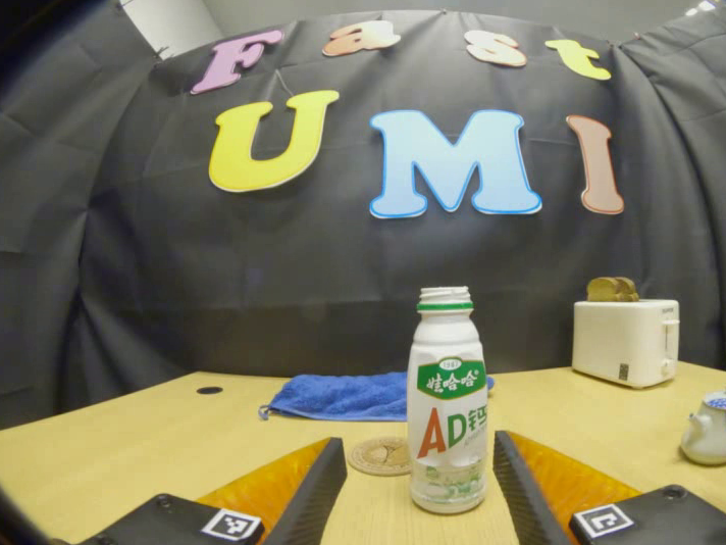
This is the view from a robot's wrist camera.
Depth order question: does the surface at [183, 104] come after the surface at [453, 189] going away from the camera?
yep
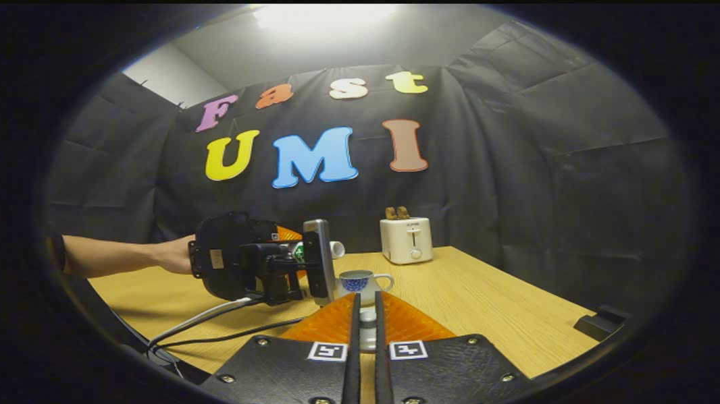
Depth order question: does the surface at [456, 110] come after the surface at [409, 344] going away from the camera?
yep
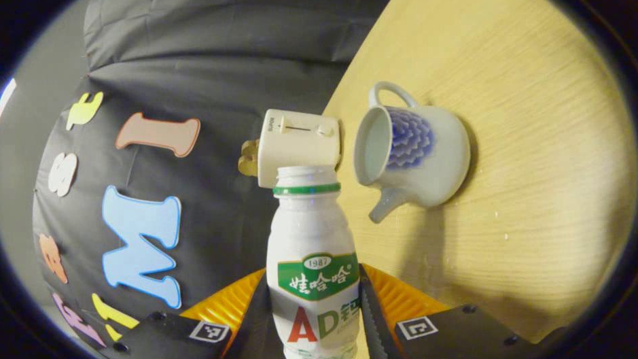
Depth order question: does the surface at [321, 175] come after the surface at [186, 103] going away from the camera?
nope
